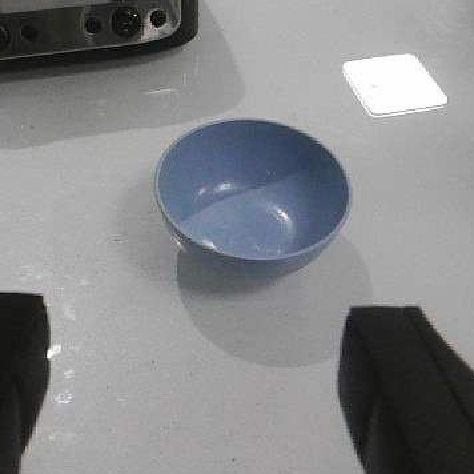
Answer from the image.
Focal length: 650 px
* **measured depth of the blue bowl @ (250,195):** 50.6 centimeters
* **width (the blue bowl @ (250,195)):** 13.1 centimeters
